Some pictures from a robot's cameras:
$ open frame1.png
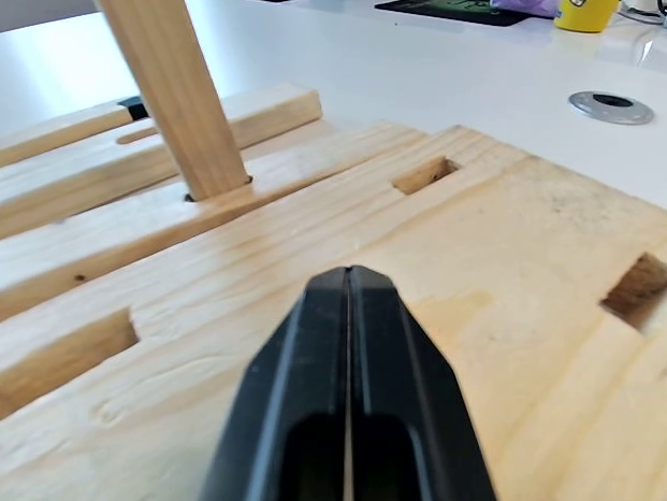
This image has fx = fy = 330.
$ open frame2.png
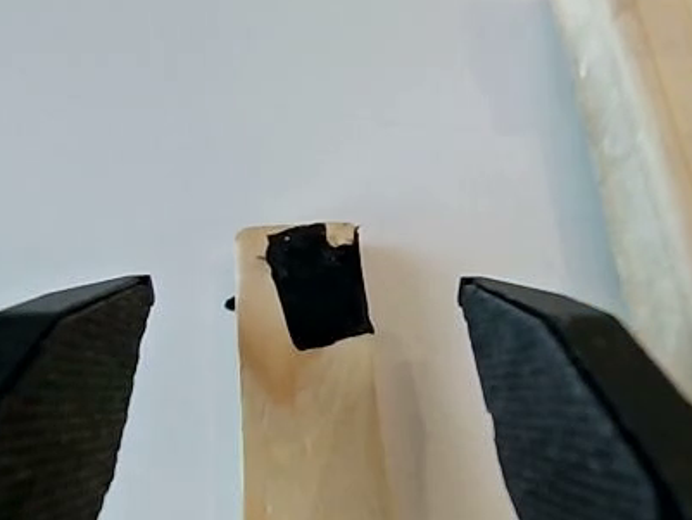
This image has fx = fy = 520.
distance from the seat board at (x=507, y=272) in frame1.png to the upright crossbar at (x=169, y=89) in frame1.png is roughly 13.4 cm
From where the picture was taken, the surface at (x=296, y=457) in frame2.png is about 9.7 cm away.
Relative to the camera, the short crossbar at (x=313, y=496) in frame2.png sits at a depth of 9.6 cm.
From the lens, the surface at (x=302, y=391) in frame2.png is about 10.1 cm away.
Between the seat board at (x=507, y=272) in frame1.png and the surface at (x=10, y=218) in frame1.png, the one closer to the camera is the seat board at (x=507, y=272) in frame1.png.
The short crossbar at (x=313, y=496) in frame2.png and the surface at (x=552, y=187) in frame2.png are 10.0 cm apart.
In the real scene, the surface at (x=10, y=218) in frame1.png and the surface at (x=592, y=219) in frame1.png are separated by 24.8 cm, point to point.
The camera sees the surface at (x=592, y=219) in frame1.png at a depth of 11.9 cm.
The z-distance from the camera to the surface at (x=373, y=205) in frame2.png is 13.3 cm.
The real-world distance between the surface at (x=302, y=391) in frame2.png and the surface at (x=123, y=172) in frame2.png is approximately 7.5 cm.
